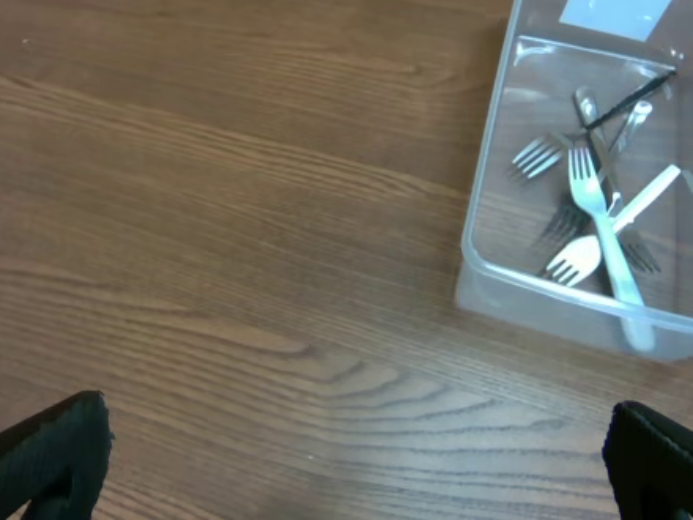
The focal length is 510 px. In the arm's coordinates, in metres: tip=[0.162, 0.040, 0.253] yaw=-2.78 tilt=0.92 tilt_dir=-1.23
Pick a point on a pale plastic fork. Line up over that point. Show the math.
Pale plastic fork: pixel (585, 183)
Going straight down, the gripper lands at: (349, 471)
Error right in the image ~ 0.183 m
Error up in the image ~ 0.208 m
Image right, in the arm's axes = (cos(yaw), sin(yaw)) = (cos(-2.78), sin(-2.78)) = (-0.935, -0.354)
Image up, in the arm's axes = (-sin(yaw), cos(yaw)) = (0.354, -0.935)
Move = error right * image right + error up * image up = 0.183 * (-0.935, -0.354) + 0.208 * (0.354, -0.935) = (-0.097, -0.259) m
New position = tip + move = (0.162, 0.040) + (-0.097, -0.259) = (0.065, -0.219) m
Length of the move = sqrt((-0.097)**2 + (-0.259)**2) = 0.277 m
Lined up before the move (within 0.02 m)? 0.277 >= 0.02, so no
